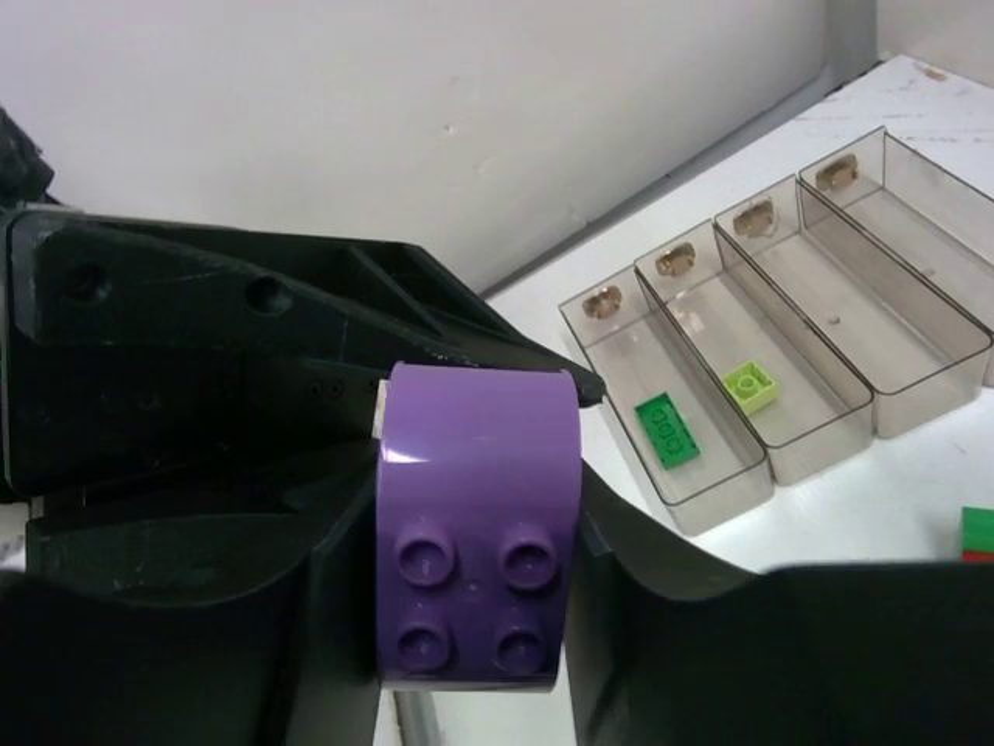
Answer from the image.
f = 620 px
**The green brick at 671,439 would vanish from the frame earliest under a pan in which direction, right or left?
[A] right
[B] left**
B

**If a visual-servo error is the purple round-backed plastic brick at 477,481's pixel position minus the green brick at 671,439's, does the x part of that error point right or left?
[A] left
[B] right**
A

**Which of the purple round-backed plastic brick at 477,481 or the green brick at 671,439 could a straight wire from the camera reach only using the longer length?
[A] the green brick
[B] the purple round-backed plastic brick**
A

